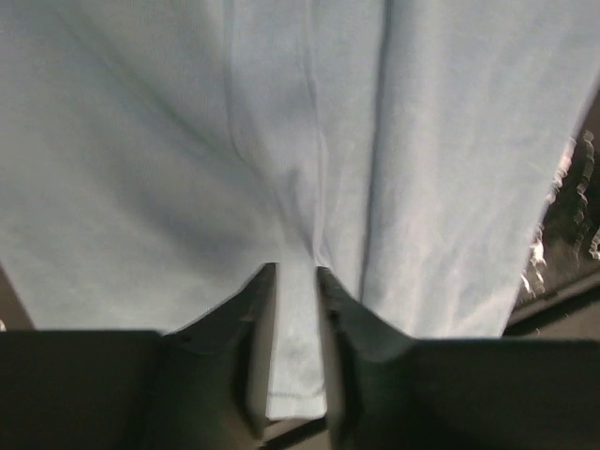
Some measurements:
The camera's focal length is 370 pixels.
Farther one, pixel (x=339, y=125) or pixel (x=335, y=339)? pixel (x=339, y=125)
how far is it pixel (x=144, y=199) to pixel (x=335, y=339) 9.1cm
Which of the two, pixel (x=187, y=70) or pixel (x=378, y=168), is further from the camera? pixel (x=378, y=168)
